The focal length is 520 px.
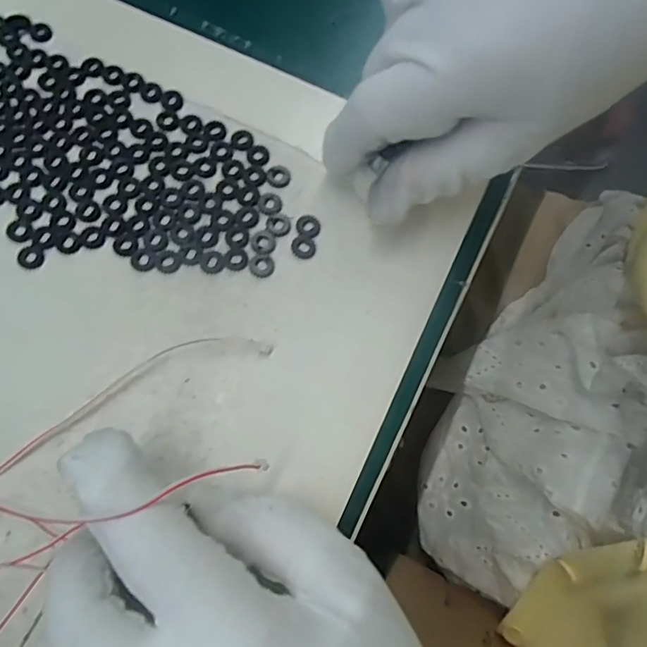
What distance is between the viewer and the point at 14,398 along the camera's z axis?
0.20m

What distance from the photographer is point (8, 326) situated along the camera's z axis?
21.1 cm

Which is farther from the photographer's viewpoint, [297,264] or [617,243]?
[617,243]

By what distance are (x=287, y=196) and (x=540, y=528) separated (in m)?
0.24

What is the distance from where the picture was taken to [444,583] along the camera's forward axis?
339 mm

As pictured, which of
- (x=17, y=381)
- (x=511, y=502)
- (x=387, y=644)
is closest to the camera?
(x=387, y=644)

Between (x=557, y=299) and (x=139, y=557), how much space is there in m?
0.30

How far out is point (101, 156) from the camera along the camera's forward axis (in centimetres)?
23.4

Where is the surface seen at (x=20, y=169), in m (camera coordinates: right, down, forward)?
(-0.134, -0.068, 0.230)

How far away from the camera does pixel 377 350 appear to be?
0.22m

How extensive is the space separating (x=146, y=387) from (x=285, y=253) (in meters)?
0.08

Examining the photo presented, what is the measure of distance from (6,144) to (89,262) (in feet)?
0.23

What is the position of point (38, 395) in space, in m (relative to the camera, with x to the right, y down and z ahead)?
(-0.111, 0.028, 0.203)

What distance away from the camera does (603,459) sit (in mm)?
300

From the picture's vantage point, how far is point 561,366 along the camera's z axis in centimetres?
32.4

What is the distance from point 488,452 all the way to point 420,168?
22.3 centimetres

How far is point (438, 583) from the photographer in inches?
13.30

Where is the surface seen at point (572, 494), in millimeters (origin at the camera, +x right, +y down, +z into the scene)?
(140, 96, 293)

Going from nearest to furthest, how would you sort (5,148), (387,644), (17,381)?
(387,644) < (17,381) < (5,148)

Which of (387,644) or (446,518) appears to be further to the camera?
(446,518)

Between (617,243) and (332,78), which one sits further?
(617,243)

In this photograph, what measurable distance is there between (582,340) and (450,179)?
172mm

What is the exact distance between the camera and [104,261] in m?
0.22
